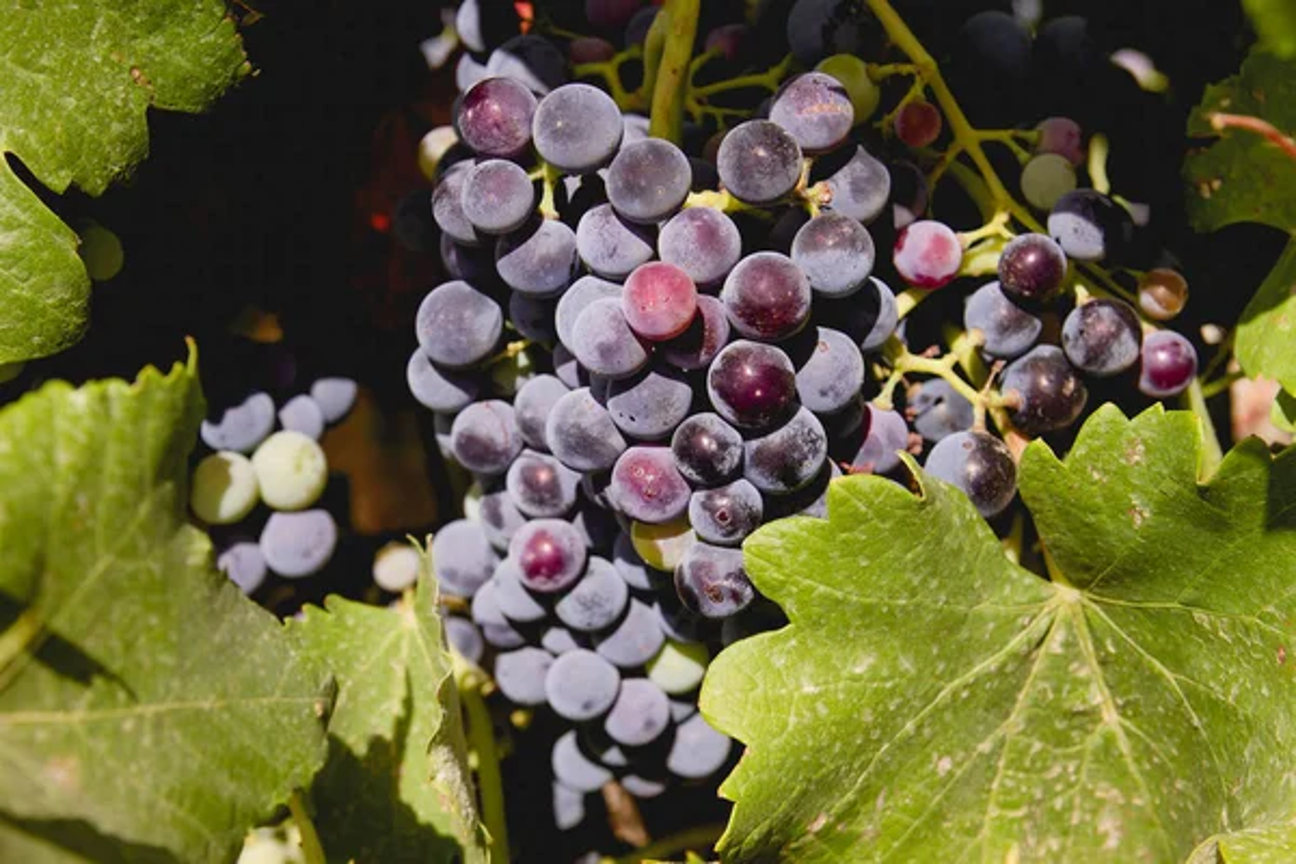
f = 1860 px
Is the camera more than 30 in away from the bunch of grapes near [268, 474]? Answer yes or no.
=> no
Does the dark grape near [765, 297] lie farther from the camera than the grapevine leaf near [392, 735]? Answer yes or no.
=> no
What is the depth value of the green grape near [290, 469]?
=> about 32.5 cm
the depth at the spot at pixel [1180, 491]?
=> about 29.1 cm
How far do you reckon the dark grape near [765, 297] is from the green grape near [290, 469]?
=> about 9.8 cm
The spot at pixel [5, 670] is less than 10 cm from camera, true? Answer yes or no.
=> no
